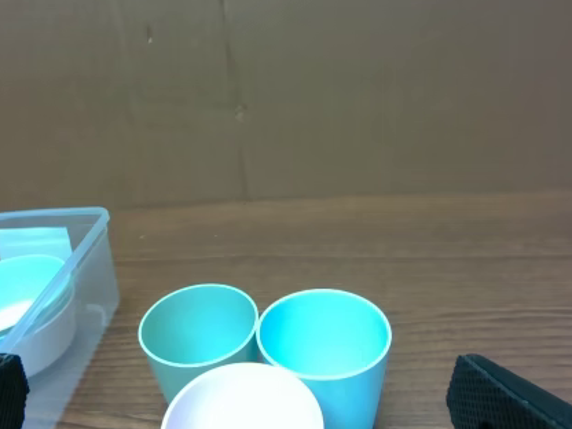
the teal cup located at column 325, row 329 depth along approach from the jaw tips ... 16 centimetres
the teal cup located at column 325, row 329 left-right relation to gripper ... right
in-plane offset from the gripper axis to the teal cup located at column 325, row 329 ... right 6 centimetres, then down 12 centimetres
